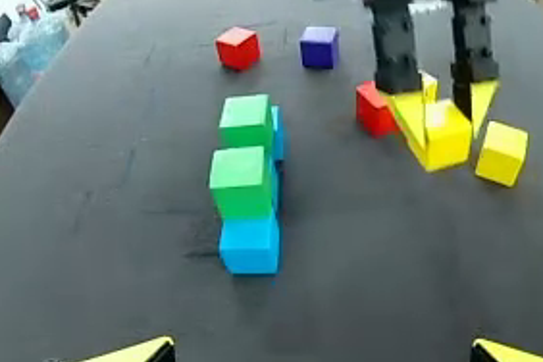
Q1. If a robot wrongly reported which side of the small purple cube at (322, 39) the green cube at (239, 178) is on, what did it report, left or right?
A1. right

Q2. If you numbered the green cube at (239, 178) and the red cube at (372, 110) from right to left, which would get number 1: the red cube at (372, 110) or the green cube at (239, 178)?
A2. the red cube

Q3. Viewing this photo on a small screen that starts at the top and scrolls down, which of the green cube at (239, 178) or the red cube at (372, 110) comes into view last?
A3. the green cube

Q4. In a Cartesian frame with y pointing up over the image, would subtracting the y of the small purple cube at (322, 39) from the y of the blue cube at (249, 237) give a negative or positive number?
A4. negative

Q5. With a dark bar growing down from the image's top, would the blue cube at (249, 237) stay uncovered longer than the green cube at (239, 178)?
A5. yes

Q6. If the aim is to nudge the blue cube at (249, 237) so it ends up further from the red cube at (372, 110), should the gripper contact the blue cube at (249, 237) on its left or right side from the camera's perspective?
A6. right

